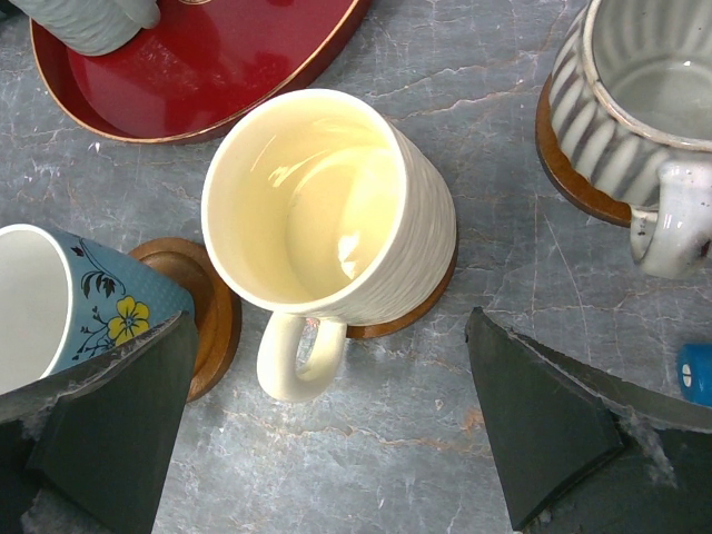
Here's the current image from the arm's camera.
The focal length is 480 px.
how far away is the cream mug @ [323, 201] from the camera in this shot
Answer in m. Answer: The camera is 0.270 m from the cream mug @ [323, 201].
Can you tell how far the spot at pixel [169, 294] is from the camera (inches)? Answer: 10.6 in.
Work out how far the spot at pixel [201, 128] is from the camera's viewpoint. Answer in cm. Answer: The depth is 29.8 cm.
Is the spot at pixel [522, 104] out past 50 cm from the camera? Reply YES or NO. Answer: NO
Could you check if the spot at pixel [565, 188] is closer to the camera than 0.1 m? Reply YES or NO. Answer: NO
